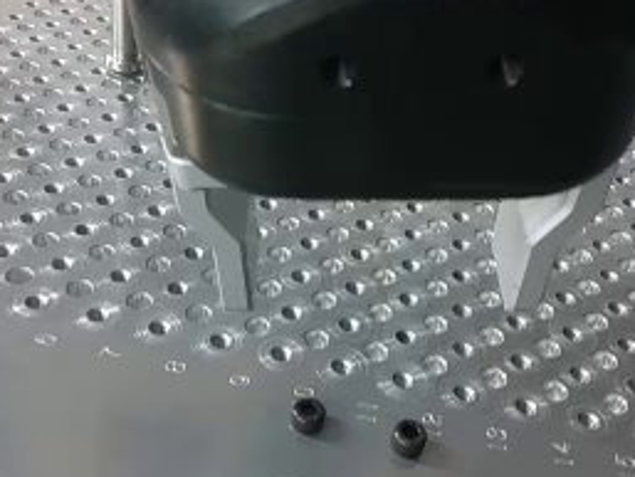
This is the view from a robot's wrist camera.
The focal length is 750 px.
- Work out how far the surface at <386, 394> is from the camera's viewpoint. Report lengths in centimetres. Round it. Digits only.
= 23
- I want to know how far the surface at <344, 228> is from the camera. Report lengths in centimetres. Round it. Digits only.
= 30
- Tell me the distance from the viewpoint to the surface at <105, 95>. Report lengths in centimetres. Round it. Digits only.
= 35
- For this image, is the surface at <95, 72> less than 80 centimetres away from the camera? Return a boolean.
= True
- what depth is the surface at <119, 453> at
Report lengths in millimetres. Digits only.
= 202
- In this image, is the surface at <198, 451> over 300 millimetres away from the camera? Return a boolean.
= False
